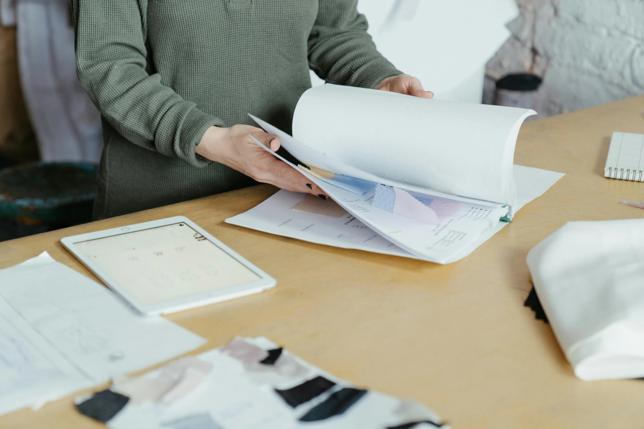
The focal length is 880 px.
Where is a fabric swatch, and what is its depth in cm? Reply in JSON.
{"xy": [165, 382], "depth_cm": 90.0}
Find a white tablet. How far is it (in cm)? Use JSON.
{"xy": [167, 266], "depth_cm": 109.1}
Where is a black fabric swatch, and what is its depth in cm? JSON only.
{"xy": [334, 404], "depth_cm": 87.7}
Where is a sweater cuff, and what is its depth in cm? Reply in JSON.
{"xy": [194, 136], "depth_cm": 127.6}
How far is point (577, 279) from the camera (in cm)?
103.2
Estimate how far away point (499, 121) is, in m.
1.169
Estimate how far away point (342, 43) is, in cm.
167.8
